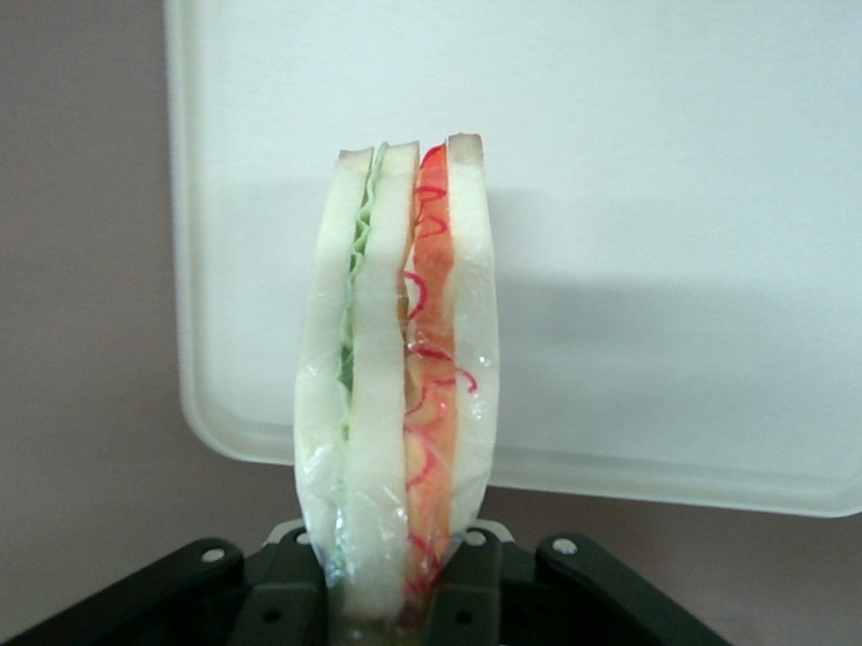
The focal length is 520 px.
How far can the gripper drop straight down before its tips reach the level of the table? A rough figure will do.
I'd estimate 11 cm.
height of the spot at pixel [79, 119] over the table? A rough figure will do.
Its height is 0 cm.
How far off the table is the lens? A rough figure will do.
The camera is at 26 cm.
